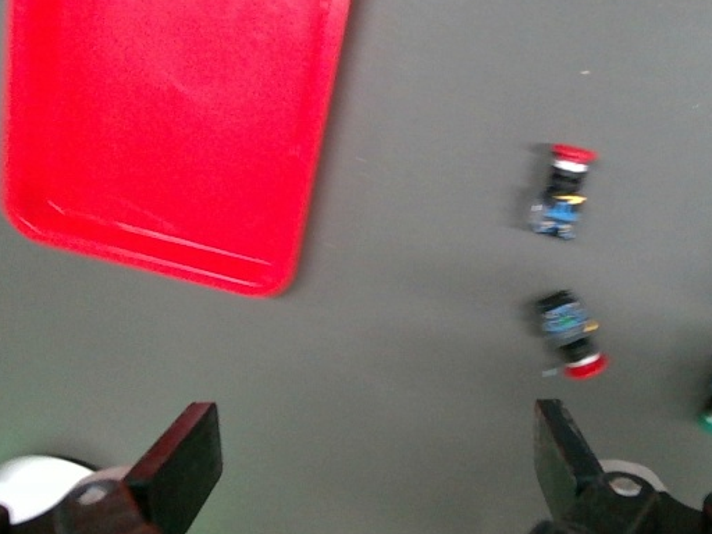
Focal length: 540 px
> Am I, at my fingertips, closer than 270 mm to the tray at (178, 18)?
no
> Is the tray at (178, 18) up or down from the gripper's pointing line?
up
